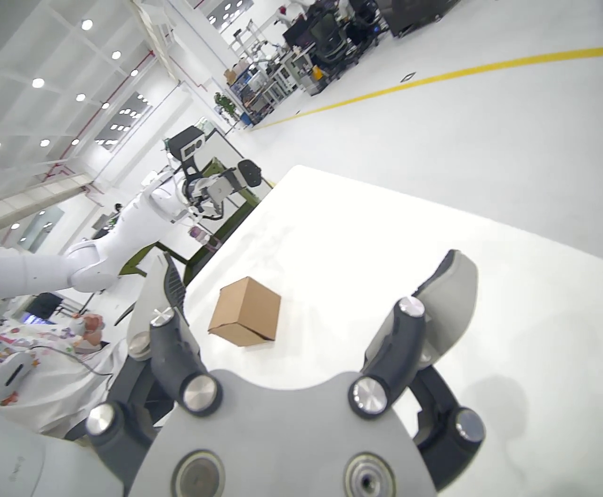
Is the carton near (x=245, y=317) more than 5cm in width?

yes

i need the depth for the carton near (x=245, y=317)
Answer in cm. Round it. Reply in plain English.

Roughly 34cm.

